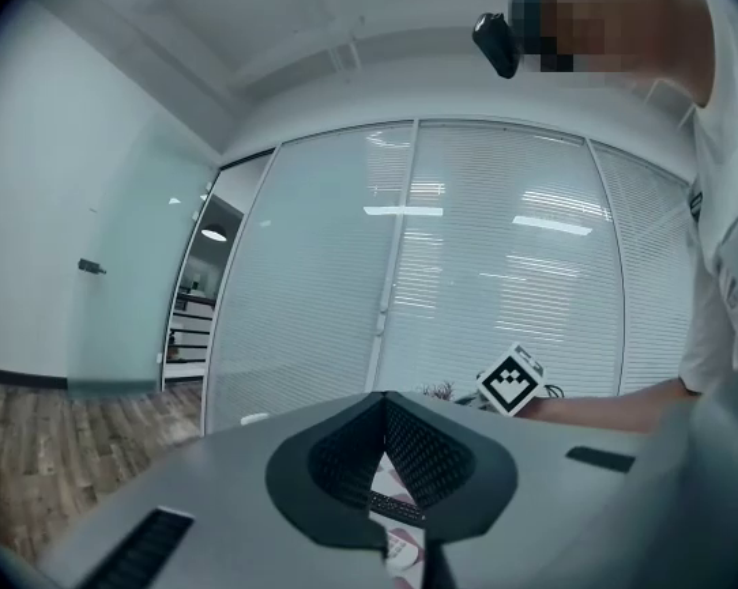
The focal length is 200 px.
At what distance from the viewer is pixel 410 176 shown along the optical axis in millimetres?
972

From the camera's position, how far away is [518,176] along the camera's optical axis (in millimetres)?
801

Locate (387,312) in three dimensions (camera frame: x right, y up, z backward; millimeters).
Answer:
(77, -74, -856)

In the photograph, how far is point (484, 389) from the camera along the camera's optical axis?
8.94 inches

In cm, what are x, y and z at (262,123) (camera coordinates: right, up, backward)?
(-115.9, 181.3, -169.2)

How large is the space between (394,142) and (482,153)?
1.694ft

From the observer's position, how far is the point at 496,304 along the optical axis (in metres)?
0.729

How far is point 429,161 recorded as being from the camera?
3.169 ft

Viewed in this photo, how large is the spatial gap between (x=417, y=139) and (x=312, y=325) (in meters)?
1.196

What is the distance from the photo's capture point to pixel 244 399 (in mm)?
1015

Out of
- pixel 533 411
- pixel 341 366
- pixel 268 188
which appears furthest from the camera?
pixel 268 188

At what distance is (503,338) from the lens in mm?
693

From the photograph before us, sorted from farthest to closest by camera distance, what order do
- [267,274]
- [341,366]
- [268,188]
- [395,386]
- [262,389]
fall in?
[268,188]
[267,274]
[262,389]
[341,366]
[395,386]

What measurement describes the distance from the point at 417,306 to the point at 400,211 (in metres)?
0.467

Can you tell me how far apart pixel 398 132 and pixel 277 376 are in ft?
5.124

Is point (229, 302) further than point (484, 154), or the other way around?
point (229, 302)

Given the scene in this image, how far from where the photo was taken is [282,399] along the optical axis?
36.67 inches

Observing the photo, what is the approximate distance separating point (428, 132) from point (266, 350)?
1551 millimetres

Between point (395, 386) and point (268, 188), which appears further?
point (268, 188)

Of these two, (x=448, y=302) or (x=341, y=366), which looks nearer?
(x=448, y=302)

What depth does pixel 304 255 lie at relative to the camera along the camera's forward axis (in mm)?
1063

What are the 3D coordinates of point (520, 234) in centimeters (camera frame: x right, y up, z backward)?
(65.9, 26.5, -74.9)

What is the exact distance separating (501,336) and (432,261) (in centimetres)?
41.7
